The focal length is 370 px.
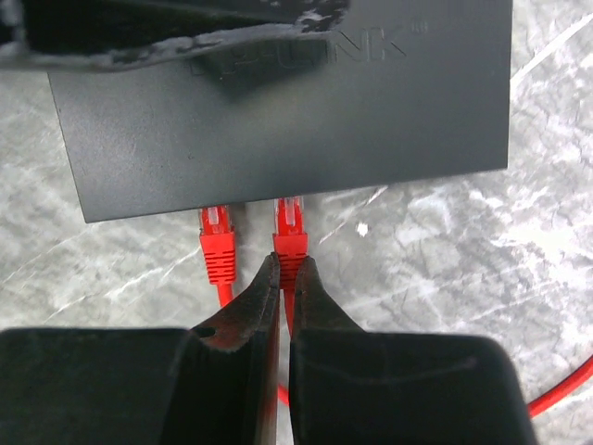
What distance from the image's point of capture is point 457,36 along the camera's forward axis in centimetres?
12.6

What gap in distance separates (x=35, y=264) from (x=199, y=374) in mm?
147

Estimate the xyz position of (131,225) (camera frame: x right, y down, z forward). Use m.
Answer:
(-0.072, 0.002, 0.151)

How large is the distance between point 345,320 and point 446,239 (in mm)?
109

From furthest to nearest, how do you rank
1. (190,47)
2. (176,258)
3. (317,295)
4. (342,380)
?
(176,258), (317,295), (190,47), (342,380)

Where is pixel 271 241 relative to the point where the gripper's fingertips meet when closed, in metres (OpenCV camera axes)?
(-0.009, -0.009, 0.012)

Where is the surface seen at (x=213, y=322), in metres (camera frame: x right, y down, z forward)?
(-0.020, 0.023, 0.082)

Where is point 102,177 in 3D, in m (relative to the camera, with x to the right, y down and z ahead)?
(-0.068, -0.015, 0.122)

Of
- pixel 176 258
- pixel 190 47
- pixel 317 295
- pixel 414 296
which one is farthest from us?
pixel 414 296

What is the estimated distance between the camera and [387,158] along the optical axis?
0.436 ft

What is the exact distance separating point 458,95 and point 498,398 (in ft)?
0.407

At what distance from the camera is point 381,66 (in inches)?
4.93

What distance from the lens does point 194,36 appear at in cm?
6.3

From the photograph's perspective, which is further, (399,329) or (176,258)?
(399,329)

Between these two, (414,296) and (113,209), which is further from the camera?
(414,296)

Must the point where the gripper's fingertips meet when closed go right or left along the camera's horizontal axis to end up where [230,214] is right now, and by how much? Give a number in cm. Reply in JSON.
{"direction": "left", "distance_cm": 2.6}

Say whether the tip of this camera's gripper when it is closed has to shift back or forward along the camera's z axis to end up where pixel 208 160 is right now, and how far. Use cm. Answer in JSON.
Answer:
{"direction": "back", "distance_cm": 2.5}

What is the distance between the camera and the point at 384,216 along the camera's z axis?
16.7 cm

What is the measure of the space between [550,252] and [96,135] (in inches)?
8.25

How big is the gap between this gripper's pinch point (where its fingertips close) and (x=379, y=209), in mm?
49

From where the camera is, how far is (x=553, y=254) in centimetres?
18.5

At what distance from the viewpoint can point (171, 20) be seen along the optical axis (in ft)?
0.198

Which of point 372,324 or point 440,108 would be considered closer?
point 440,108

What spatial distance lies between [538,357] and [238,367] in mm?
213

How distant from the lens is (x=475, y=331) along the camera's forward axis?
189 millimetres

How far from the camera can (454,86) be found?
0.130m

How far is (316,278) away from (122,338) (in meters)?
0.084
